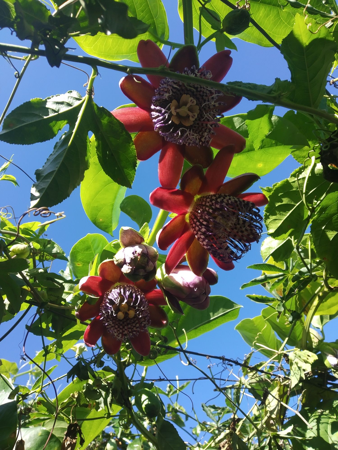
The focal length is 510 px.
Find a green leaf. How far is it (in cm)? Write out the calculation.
Location: (197, 323)
Edges: (138, 362), (232, 301)
Size in the image = √((232 − 138)² + (362 − 301)²) = 112 px
True size ≈ 12.1 cm
Depth = focal length × true size / size in the image = 510 × 12.1 / 112 = 55.1 cm
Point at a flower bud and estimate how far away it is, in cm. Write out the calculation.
Location: (188, 285)
Edges: (156, 275), (210, 292)
Size in the image = √((210 − 156)² + (292 − 275)²) = 57 px
True size ≈ 4.6 cm
Depth = focal length × true size / size in the image = 510 × 4.6 / 57 = 41.2 cm
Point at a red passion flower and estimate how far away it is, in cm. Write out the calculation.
Location: (178, 110)
Edges: (175, 53), (176, 184)
Size in the image = √((176 − 175)² + (184 − 53)²) = 131 px
True size ≈ 10.3 cm
Depth = focal length × true size / size in the image = 510 × 10.3 / 131 = 40.1 cm
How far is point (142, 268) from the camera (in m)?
0.40
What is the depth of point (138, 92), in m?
0.40
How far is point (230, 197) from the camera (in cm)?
41.5
